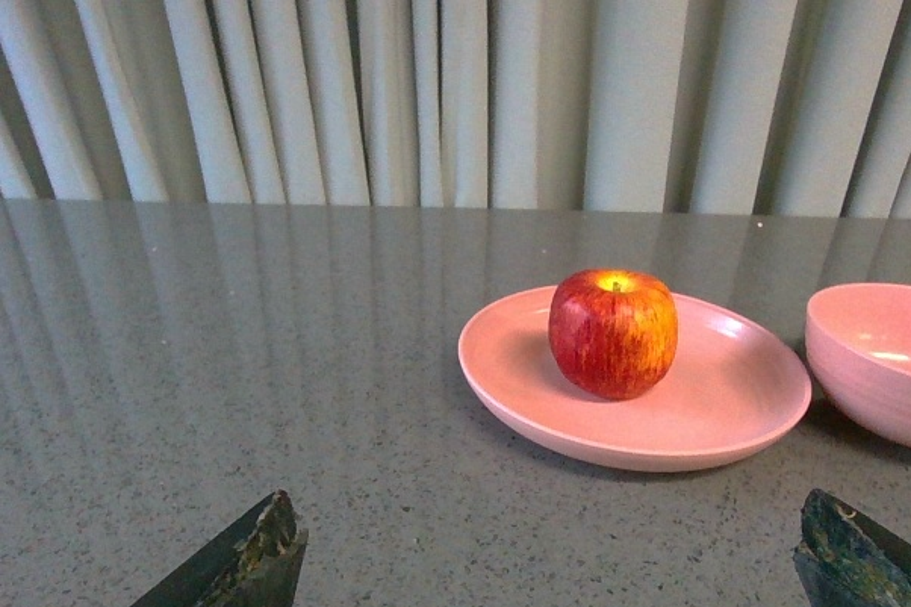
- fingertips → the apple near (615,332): 8.6 in.
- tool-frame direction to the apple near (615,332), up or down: Down.
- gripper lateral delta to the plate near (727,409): Right by 5.0 in.
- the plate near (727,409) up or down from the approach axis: Down.
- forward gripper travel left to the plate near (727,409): 7.9 in.
